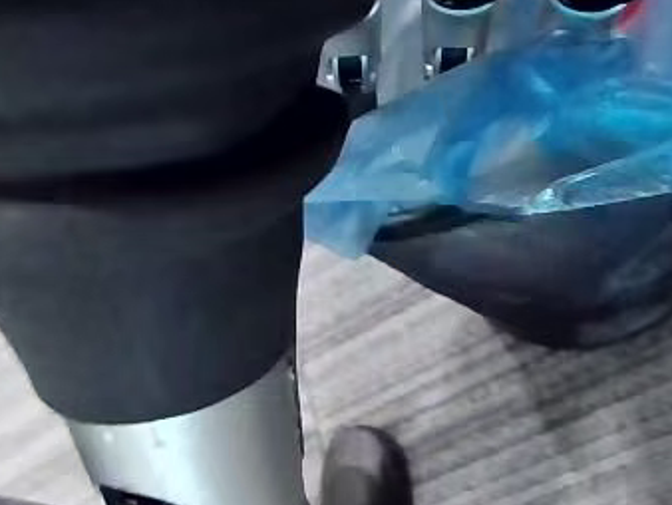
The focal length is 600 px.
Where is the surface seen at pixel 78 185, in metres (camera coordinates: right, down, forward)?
(-0.038, -0.010, 0.091)

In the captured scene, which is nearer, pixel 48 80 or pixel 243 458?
pixel 48 80

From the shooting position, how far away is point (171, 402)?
12.6 cm

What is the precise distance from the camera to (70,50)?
79 mm

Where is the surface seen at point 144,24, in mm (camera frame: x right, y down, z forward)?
(-24, -29, 77)

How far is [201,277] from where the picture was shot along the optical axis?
4.14 inches

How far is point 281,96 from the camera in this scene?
0.317 ft

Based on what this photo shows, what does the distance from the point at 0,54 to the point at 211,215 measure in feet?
0.114

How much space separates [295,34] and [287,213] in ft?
0.104

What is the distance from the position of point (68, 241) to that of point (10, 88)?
0.91 inches

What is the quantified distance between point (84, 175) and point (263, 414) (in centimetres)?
6.9

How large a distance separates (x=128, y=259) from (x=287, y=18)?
0.145ft

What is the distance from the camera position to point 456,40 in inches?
7.11

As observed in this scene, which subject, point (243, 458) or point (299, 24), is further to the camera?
point (243, 458)

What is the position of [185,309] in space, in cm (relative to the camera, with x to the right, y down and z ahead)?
(-2.7, 1.0, 10.8)

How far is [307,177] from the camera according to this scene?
0.343 ft

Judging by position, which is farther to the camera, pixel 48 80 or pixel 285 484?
pixel 285 484

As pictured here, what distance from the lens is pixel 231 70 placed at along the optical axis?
0.279 feet

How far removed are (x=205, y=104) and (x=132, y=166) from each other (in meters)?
0.014

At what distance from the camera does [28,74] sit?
0.268ft

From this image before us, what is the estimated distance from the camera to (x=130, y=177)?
0.090 metres
